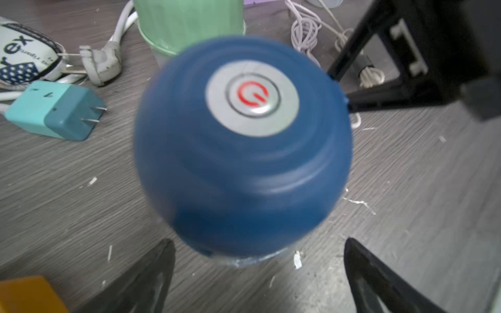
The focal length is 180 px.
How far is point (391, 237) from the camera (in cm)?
15.5
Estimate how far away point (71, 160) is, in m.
0.148
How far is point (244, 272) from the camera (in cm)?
12.8
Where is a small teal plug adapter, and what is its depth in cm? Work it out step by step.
Pixel: (58, 110)
Opposite edges: (51, 136), (60, 83)
Apparent size = √((60 - 51)² + (136 - 83)²) = 54 px
Real size ≈ 4.2 cm
Distance from the camera = focal length · real size / apparent size = 180 · 4.2 / 54 = 14.0 cm
